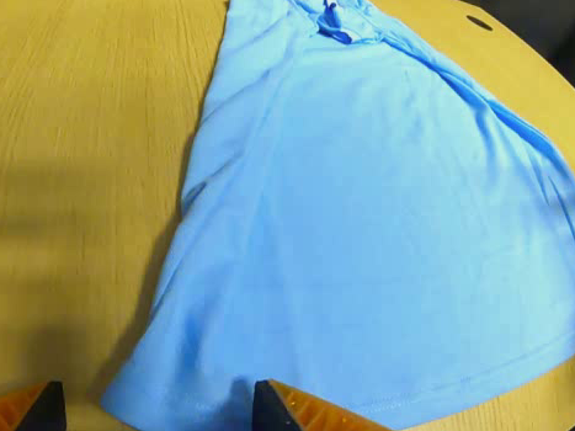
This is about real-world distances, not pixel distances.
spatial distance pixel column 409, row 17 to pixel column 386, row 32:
15.2 cm
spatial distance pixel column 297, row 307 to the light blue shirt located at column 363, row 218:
7.0 cm
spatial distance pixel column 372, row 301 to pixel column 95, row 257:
13.4 cm
